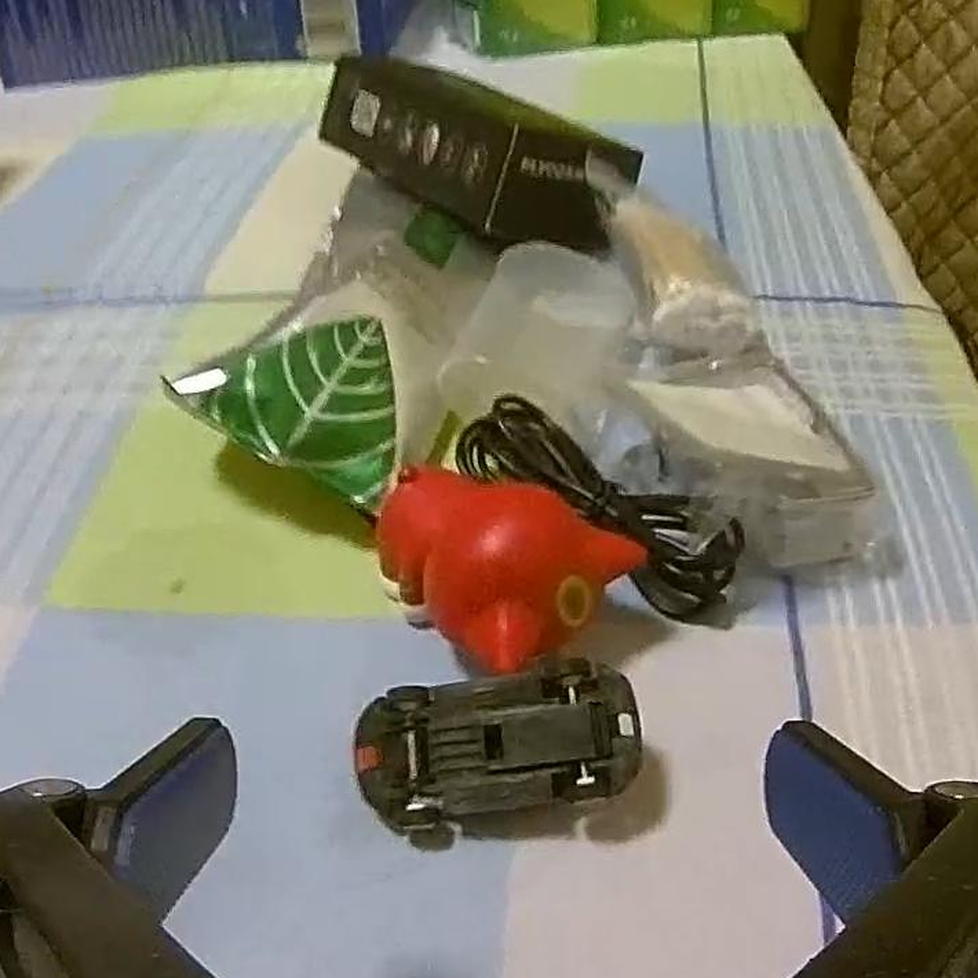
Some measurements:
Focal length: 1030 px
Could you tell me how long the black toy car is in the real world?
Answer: approximately 0.068 m
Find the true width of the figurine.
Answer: approximately 0.045 m
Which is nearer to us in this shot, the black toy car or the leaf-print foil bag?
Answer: the black toy car
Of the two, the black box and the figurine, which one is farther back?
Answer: the black box
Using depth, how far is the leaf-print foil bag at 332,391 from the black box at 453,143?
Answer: approximately 0.137 m
